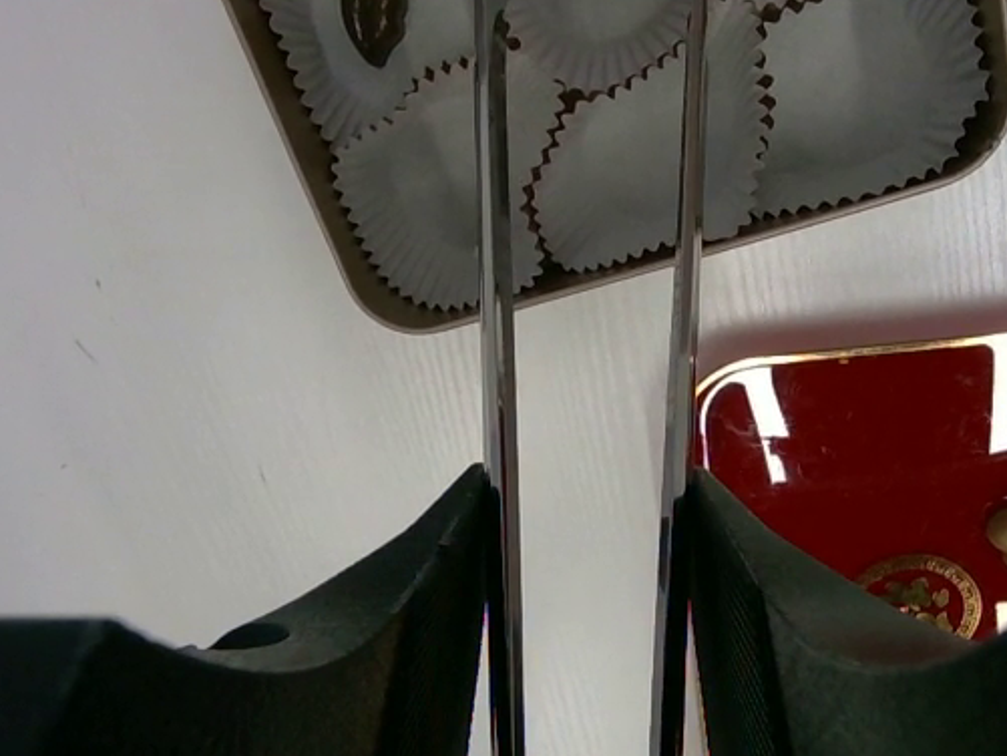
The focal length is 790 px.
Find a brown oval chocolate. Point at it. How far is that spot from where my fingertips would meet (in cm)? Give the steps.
Where the fingertips would meet: at (587, 489), depth ≈ 14.9 cm
Brown oval chocolate: at (372, 1), depth ≈ 22.6 cm
Forward = object depth - fingertip depth = 22.6 - 14.9 = 7.7 cm
Right of the fingertips ≈ -6.4 cm
Down from the fingertips ≈ -13.1 cm
Distance = sqrt(forward^2 + right^2 + down^2) = sqrt(7.7^2 + (-6.4)^2 + (-13.1)^2) = 16.5 cm
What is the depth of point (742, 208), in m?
0.222
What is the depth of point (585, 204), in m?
0.240
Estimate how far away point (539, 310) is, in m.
0.280
